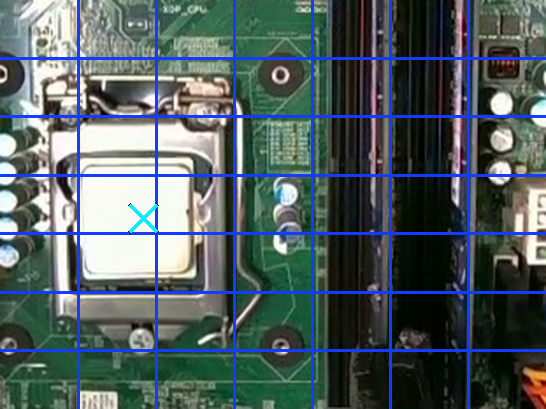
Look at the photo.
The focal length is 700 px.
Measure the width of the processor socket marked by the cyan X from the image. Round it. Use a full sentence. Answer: For the processor socket marked by the cyan X, the width is 2 inches.
